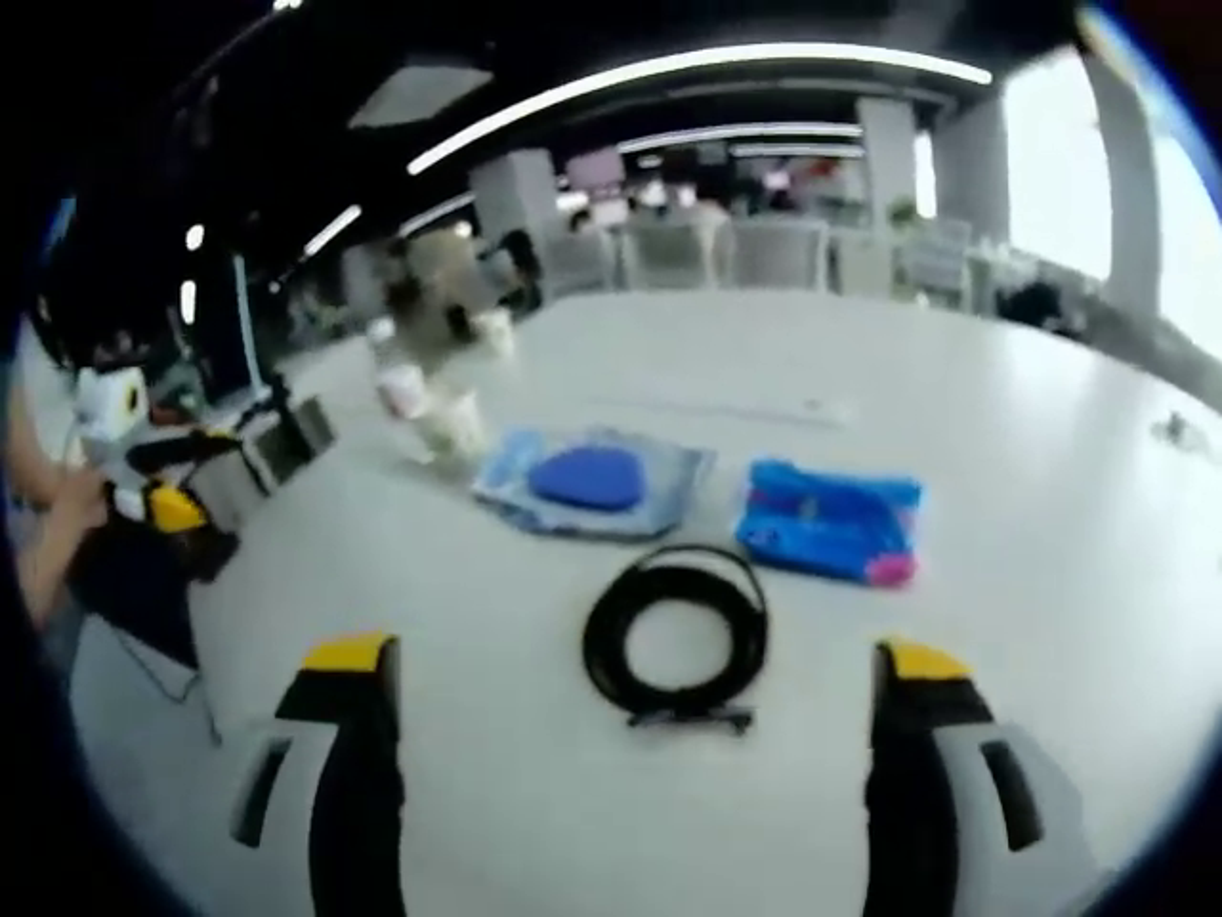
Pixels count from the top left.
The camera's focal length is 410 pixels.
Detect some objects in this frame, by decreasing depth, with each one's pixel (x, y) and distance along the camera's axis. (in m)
- white office chair: [571, 262]; 2.677 m
- white office chair: [865, 264]; 2.226 m
- white office chair: [676, 255]; 2.115 m
- white office chair: [932, 262]; 1.980 m
- white office chair: [764, 251]; 1.397 m
- white paper cup: [493, 327]; 0.709 m
- white paper cup: [401, 386]; 0.399 m
- white paper cup: [449, 426]; 0.379 m
- blue wet wipes pack: [671, 472]; 0.338 m
- black coiled cable: [642, 583]; 0.256 m
- blue plastic packet: [837, 526]; 0.253 m

